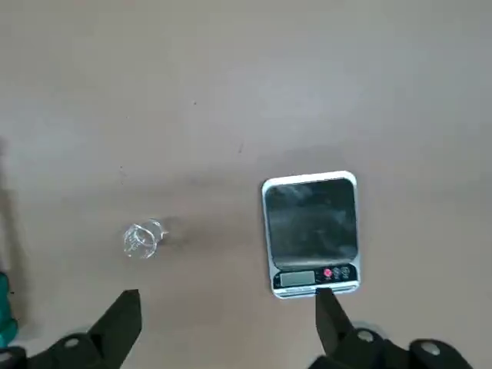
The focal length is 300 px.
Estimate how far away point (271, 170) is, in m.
0.473
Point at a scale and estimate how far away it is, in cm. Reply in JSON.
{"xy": [310, 209], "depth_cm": 46.4}
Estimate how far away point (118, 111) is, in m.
0.456
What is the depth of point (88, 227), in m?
0.483
